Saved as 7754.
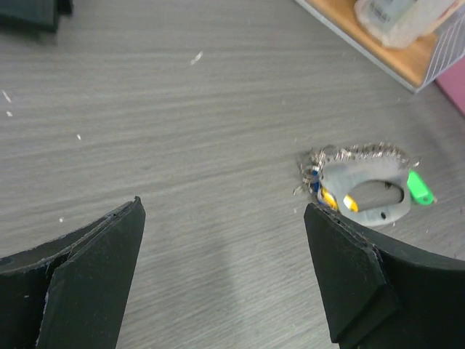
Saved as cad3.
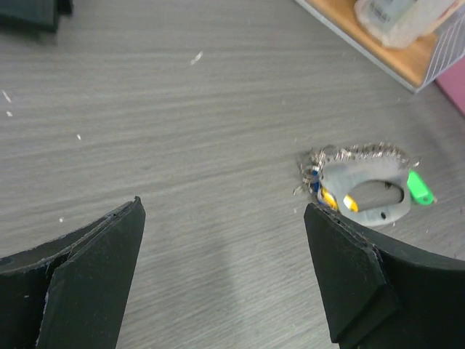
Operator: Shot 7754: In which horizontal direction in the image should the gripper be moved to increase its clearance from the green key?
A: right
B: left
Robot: B
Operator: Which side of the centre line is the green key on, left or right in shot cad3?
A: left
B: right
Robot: B
